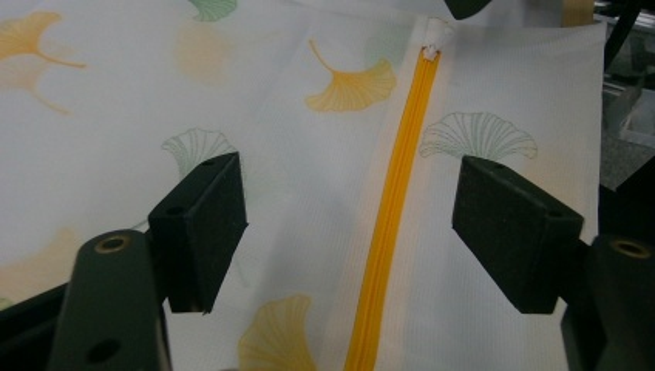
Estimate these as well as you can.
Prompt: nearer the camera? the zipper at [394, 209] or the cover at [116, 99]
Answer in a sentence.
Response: Between the zipper at [394, 209] and the cover at [116, 99], the one that comes first in depth is the zipper.

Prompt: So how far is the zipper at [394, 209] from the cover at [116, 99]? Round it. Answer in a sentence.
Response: The distance separating the zipper at [394, 209] and the cover at [116, 99] is roughly 15 centimetres.

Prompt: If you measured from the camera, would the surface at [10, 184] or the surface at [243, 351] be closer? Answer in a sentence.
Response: In this photo, of the surface at [10, 184] and the surface at [243, 351], the one closer to the camera is the surface at [243, 351].

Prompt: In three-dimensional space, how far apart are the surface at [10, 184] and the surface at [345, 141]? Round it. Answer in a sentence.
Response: In the real scene, the surface at [10, 184] and the surface at [345, 141] are separated by 15 centimetres, point to point.

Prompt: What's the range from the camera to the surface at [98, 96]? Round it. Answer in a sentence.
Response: Measured from the camera, the surface at [98, 96] is 17 centimetres away.

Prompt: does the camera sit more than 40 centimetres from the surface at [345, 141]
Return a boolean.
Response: false

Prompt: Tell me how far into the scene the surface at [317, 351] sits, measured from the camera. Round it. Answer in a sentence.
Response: The surface at [317, 351] lies at roughly 12 centimetres from the camera.

